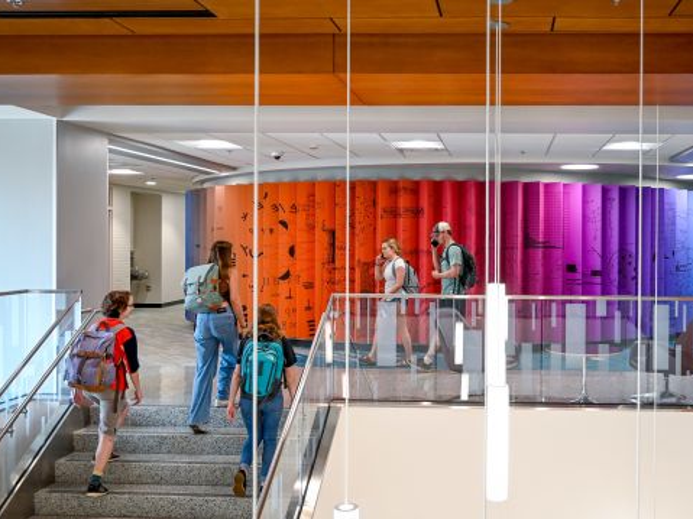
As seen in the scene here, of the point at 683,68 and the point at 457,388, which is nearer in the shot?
the point at 683,68

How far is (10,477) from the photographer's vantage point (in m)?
6.87

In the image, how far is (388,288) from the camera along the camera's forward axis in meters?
8.61

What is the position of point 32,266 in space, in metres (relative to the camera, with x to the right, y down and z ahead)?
(-3.12, 0.07, 8.18)

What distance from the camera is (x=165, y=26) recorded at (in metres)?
4.58

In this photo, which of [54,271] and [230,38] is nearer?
[230,38]

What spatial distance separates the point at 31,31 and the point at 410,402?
483 cm

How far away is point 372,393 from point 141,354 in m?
5.32

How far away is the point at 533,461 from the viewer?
791 centimetres

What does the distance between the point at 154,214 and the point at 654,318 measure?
15.2 m

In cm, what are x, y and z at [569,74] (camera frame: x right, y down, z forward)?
(129, -107, 462)

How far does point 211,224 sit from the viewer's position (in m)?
13.8

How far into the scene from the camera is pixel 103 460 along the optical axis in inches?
264

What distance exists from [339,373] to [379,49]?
12.3 feet

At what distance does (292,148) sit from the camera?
11267 millimetres

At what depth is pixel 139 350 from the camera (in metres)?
12.6

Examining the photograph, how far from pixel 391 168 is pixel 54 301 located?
6.04 metres

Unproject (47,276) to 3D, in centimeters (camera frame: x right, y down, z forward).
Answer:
(-298, 17, 817)

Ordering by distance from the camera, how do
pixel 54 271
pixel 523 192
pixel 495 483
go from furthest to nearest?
1. pixel 523 192
2. pixel 54 271
3. pixel 495 483

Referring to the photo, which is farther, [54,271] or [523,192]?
[523,192]

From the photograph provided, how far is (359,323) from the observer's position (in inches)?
311

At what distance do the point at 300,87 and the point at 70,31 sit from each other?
1.38 m

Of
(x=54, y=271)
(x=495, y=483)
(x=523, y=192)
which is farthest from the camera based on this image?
(x=523, y=192)
